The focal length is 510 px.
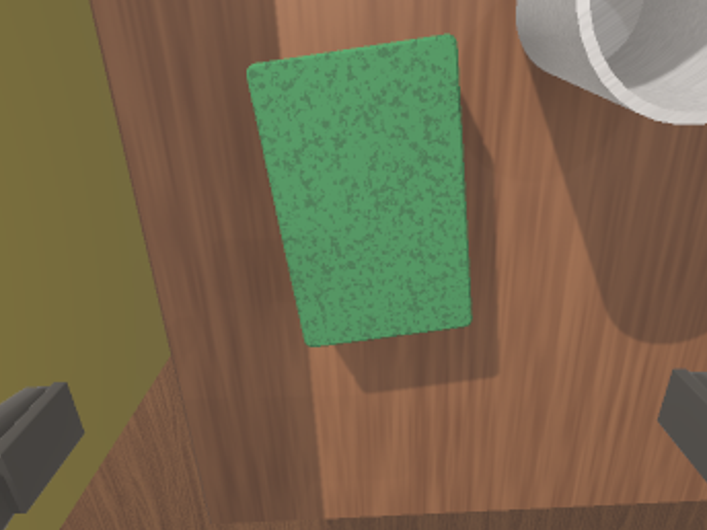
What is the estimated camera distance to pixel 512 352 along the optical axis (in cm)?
24.4

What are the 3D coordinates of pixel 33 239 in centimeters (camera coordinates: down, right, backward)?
(-1.3, -18.6, -30.5)

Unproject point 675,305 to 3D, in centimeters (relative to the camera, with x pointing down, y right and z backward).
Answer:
(2.0, 15.4, -23.5)

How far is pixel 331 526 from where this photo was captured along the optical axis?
1188 millimetres

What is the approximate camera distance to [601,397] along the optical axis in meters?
0.25

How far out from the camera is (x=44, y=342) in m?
0.30

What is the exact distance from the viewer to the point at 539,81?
7.99 inches

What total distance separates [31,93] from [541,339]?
0.32 metres

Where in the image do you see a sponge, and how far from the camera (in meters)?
[368,187], 0.182 meters

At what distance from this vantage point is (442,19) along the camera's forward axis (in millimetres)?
196

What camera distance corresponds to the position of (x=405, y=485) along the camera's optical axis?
273 mm

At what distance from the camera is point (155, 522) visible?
118.0 centimetres
